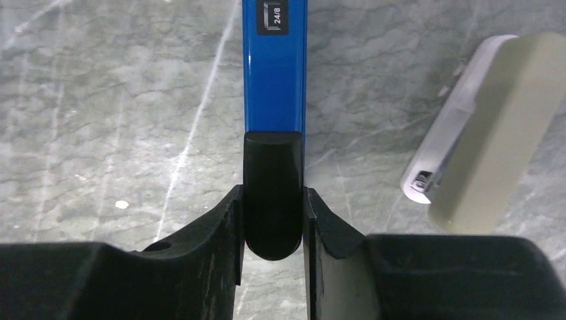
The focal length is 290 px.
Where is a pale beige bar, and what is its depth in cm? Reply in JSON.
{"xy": [487, 133], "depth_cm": 13.7}
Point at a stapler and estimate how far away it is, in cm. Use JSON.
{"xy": [273, 67], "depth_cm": 12.1}
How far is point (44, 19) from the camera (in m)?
0.148
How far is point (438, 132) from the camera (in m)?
0.172
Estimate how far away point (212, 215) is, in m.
0.104
